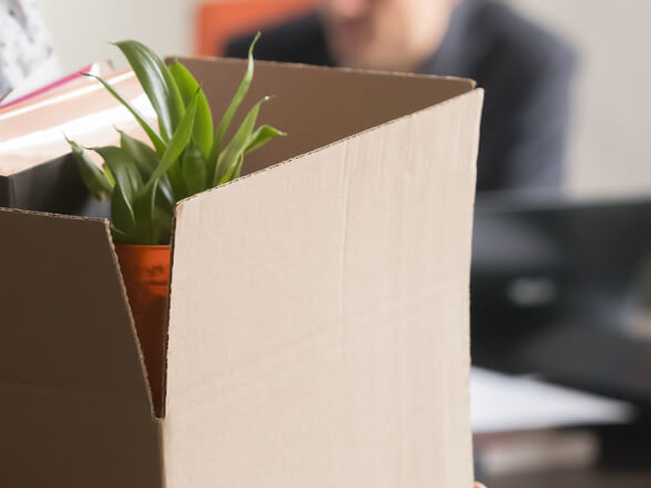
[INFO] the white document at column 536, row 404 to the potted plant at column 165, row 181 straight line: 1.055 meters.
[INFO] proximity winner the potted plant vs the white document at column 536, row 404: The potted plant.
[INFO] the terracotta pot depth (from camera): 1.013 meters.
